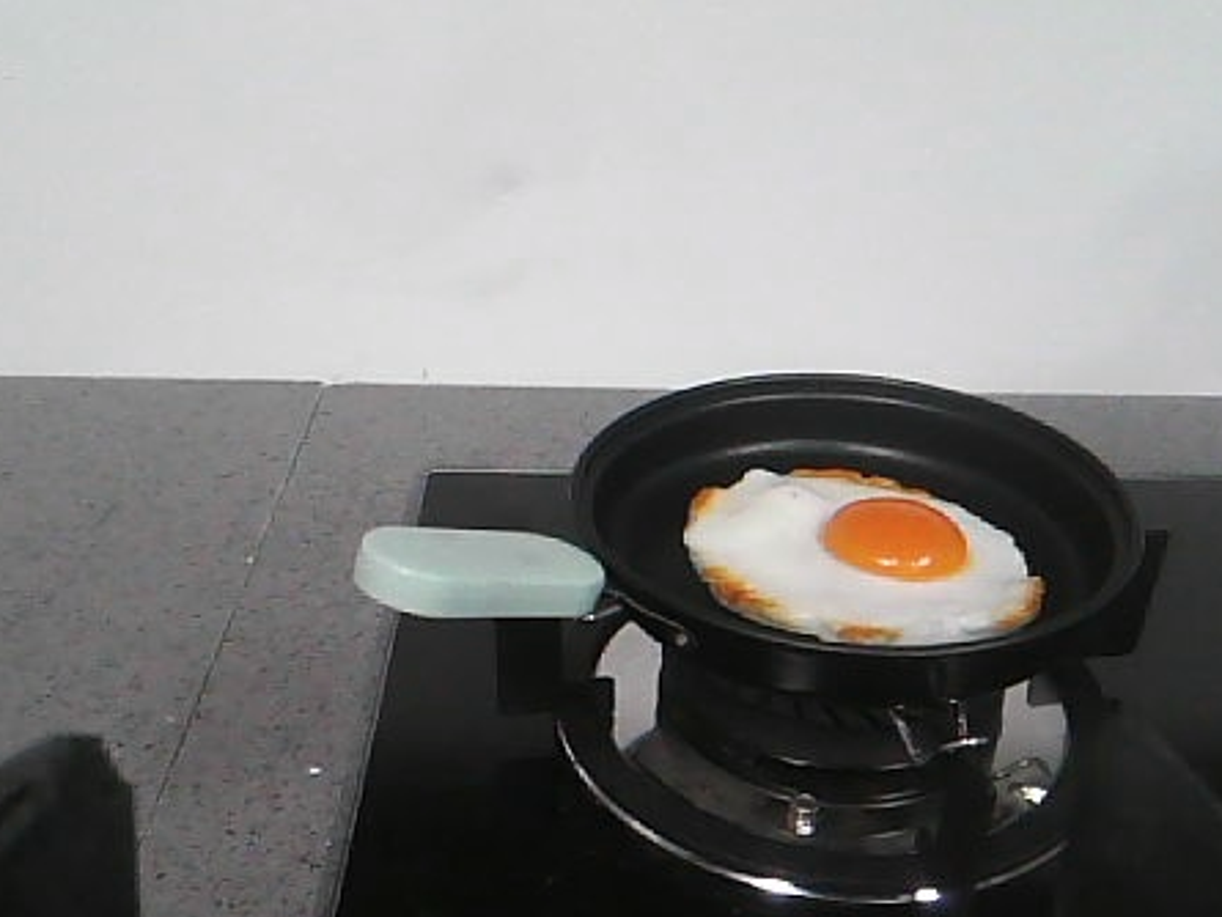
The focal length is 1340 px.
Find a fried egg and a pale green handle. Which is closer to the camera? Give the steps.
Fried egg: at (825, 553), depth ~ 39.7 cm
Pale green handle: at (424, 569), depth ~ 26.4 cm
Depths: 26.4 < 39.7
Closer: pale green handle
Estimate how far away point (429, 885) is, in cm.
37.7
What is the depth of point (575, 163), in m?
0.62
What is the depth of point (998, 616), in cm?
37.8
